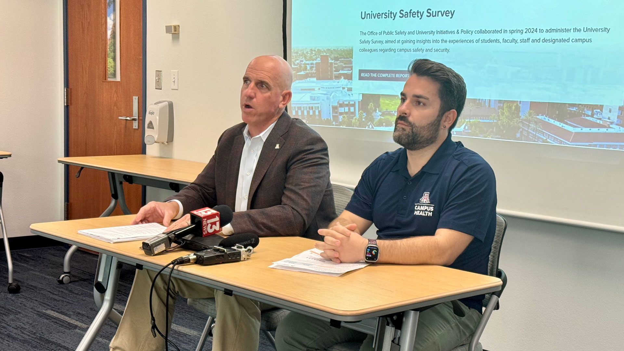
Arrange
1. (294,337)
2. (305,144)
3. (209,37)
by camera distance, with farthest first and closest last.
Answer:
(209,37), (305,144), (294,337)

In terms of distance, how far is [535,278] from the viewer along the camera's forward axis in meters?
2.67

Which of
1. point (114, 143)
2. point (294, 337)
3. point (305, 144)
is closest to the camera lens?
point (294, 337)

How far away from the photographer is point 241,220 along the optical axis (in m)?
2.05

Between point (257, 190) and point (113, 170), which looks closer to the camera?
point (257, 190)

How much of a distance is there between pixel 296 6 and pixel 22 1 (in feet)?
9.28

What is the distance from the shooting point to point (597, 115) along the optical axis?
7.79 ft

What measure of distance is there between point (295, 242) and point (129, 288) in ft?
7.71

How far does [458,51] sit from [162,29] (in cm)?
251

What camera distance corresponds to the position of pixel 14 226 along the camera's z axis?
5016 mm

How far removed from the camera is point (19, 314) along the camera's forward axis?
3381 mm

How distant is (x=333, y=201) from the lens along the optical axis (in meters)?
2.47

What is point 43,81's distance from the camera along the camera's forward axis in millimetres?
5082

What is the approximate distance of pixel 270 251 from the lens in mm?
1847

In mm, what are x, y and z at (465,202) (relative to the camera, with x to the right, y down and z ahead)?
(498, 87, 1846)

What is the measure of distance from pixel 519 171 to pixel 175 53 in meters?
2.75

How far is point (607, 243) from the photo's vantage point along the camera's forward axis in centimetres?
245

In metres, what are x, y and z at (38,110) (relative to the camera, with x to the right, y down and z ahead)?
(-2.44, -0.58, 5.08)

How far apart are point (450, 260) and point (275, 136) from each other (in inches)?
37.5

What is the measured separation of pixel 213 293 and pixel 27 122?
3715 mm

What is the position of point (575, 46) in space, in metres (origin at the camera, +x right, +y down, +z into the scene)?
(1.12, -0.55, 2.41)

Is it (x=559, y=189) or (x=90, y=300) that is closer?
(x=559, y=189)

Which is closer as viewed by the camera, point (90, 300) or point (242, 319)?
point (242, 319)
